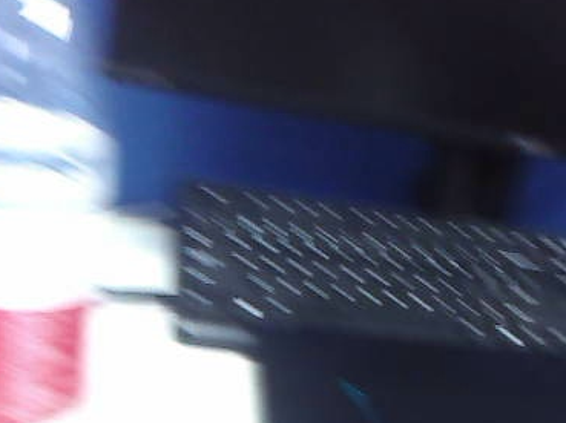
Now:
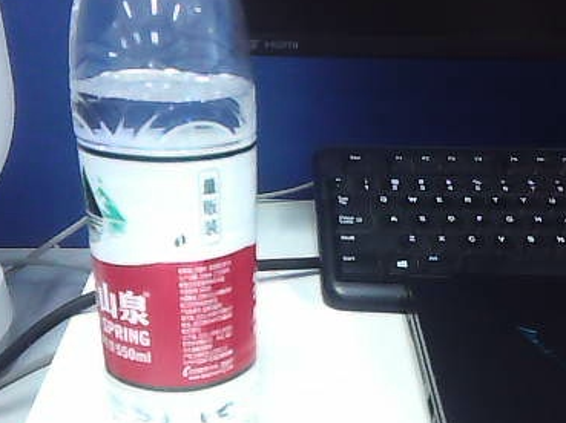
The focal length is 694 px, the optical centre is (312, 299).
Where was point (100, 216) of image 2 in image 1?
out of view
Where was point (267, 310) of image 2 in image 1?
[110, 347]
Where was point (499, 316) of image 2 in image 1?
[339, 374]
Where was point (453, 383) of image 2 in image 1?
out of view
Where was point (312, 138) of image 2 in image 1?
[181, 170]
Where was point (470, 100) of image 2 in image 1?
[338, 153]
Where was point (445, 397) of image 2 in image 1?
out of view
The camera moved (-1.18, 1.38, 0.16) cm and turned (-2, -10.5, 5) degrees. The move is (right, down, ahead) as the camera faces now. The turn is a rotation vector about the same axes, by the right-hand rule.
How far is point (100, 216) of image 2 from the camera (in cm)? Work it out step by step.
Match in image 1: out of view, so can't triangulate
Depth ~ 24.7 cm
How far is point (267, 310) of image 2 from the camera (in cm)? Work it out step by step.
Match in image 1: (110, 347)
Lens distortion: small
With the camera's turn undone = (110, 347) rotated by (2, 10.5, -5) degrees = (246, 333)
Parallax in y = 333 - 310 = 23 px
Pixels from centre = 333 - 299 = 34 px
Depth = (focal length * move down - pixels from centre * move ahead) / parallax = (694 * 1.38 - 34 * 0.16) / 23 = (957.72 - 5.44) / 23 = 952.28 / 23 = 41.4 cm
